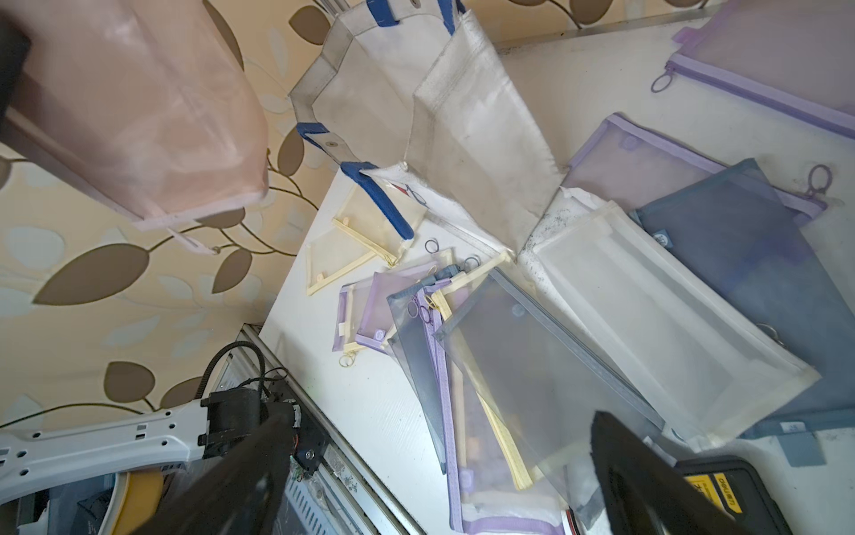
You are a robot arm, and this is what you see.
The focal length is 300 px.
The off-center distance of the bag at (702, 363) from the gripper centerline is 25.0 centimetres right.
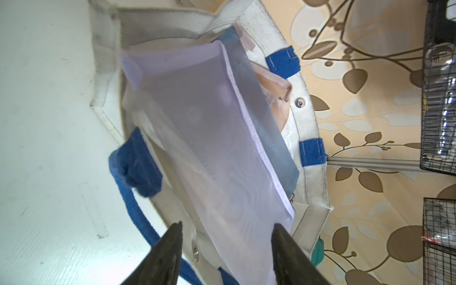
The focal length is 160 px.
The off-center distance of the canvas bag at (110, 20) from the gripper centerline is 6.0 centimetres left.
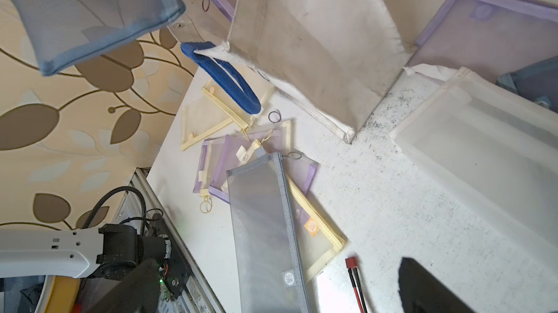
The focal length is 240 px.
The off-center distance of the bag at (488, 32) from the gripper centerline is 24.8 centimetres right.
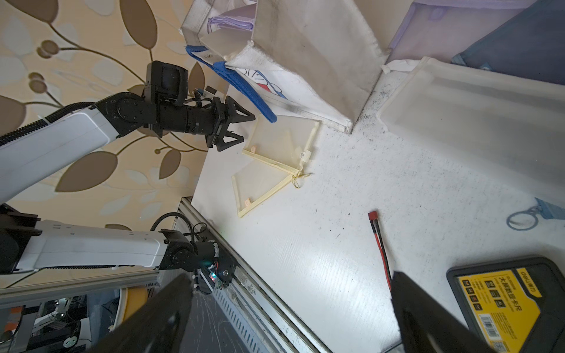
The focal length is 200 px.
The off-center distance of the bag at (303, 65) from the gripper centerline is 1.9 centimetres right.
